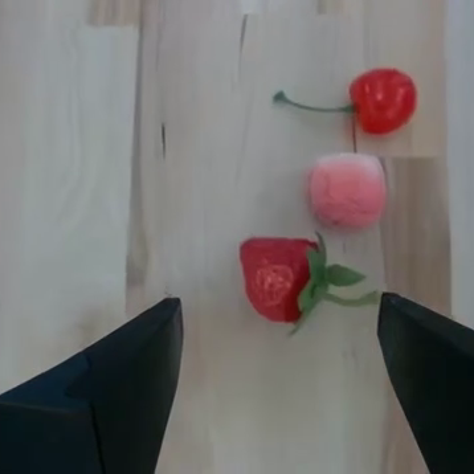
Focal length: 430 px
Reading this photo left to right like a line of text, which comes first, the red cherry at (383,101) or the red strawberry at (277,278)?
The red strawberry
When handing tools across in bottom-to-top image order, which of the red strawberry at (277,278) or the pink round fruit at (347,191) passes over last?
The pink round fruit
If fog creeps into the image from the bottom edge, which of the red strawberry at (277,278) or the red cherry at (383,101) is swallowed first?
The red strawberry
If a scanner moves across this frame right to left, which of the red cherry at (383,101) or the red strawberry at (277,278) gets scanned earlier?
The red cherry
